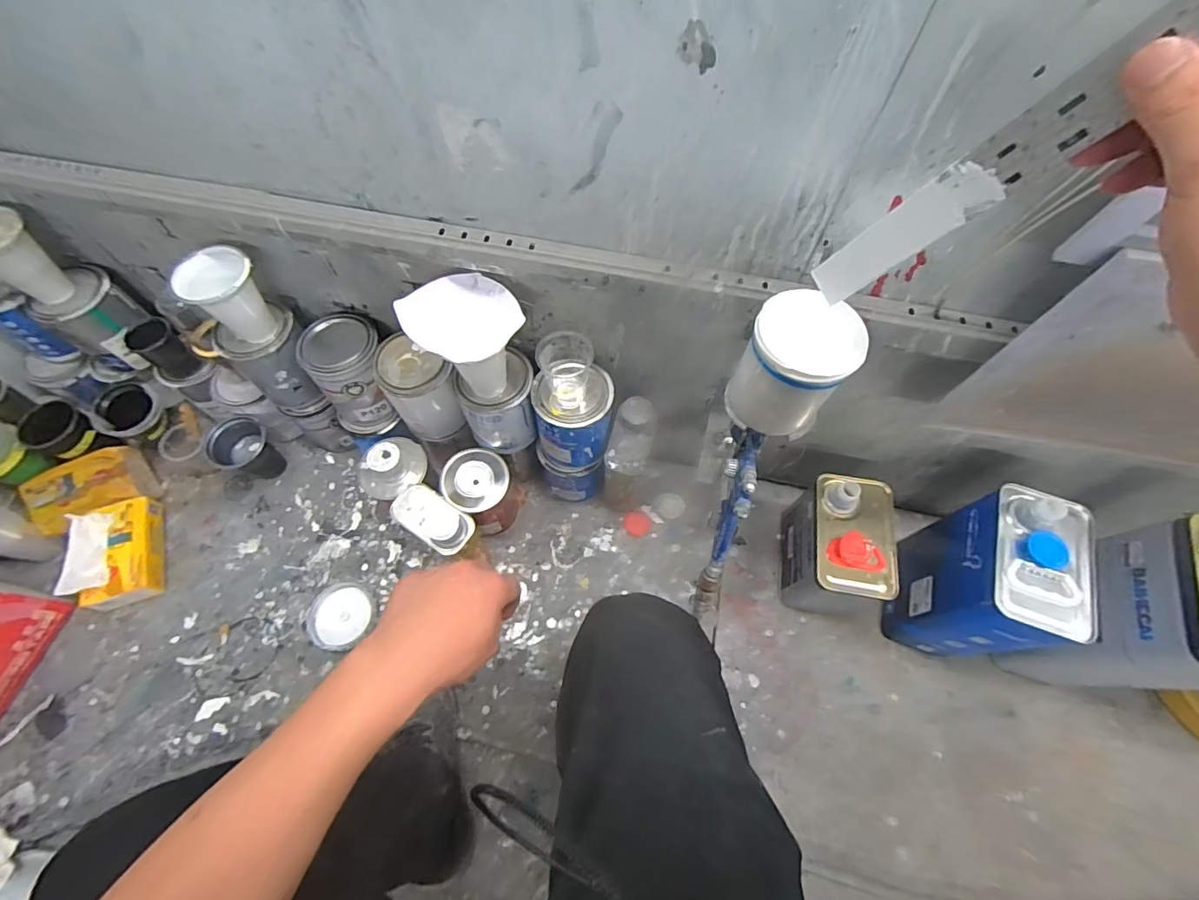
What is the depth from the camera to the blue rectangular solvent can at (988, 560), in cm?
70.6
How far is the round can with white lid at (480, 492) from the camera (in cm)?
82.1
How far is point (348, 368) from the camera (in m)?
0.717
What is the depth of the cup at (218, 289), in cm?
67.3
